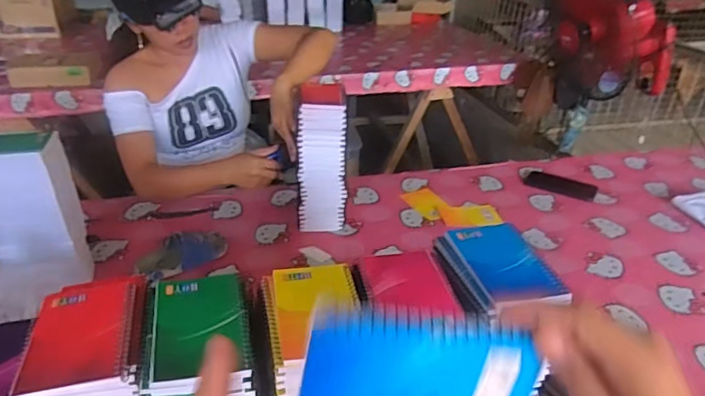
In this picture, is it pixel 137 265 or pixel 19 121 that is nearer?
pixel 137 265

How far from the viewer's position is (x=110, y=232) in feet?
3.788

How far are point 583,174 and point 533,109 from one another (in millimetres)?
1119

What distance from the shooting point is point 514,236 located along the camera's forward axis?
0.620 m

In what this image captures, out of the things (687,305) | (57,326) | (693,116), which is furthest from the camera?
(693,116)

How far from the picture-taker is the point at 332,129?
1047mm

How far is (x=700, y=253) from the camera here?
1.138m

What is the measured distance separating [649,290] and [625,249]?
13.8 centimetres

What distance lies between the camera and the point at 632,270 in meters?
1.069

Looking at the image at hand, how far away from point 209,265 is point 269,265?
113 mm

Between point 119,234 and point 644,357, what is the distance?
3.562 feet

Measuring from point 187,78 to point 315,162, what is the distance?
0.464 meters

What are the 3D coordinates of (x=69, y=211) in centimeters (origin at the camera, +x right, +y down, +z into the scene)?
(-48.2, 2.4, 92.6)

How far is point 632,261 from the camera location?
109.1 cm

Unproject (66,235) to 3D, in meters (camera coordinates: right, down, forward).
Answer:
(-0.481, 0.063, 0.916)

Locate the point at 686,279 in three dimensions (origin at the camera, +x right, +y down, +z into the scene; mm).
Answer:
(635, 155, 1035)

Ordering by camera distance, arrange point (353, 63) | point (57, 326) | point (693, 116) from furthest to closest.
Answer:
point (353, 63) → point (693, 116) → point (57, 326)

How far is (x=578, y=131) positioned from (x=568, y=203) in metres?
1.186

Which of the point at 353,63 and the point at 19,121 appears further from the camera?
the point at 353,63

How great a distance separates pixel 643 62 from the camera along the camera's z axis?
189.8 cm

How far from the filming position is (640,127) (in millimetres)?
2070

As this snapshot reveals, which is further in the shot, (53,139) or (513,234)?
(53,139)

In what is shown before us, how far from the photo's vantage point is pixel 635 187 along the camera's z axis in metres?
1.364
